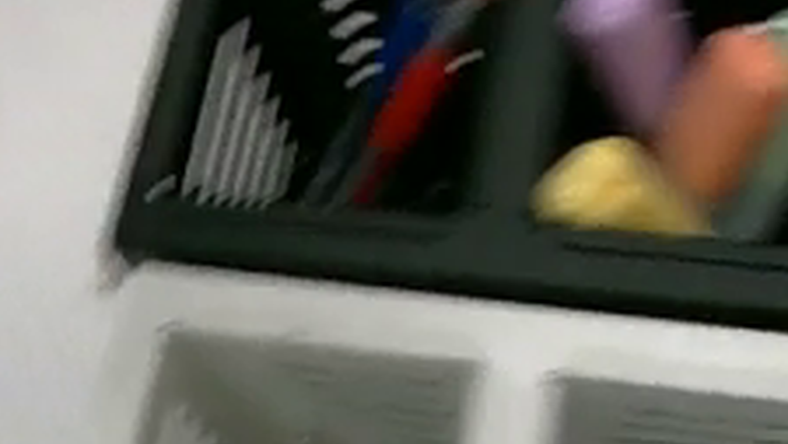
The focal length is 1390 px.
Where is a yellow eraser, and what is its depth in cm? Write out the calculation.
Pixel: (607, 183)
Edges: (618, 230), (625, 139)
Apparent size = sqrt((625 - 618)^2 + (230 - 139)^2) = 91 px
Real size ≈ 2.1 cm
Depth = focal length * real size / apparent size = 1390 * 2.1 / 91 = 32.1 cm
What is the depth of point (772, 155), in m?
0.349
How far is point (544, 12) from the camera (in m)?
0.342
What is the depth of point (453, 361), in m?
0.307
